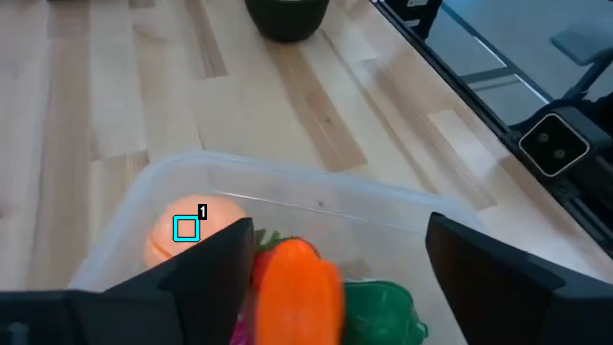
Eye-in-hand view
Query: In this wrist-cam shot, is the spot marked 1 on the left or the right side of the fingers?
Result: Left.
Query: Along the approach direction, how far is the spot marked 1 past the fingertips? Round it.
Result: 1 in.
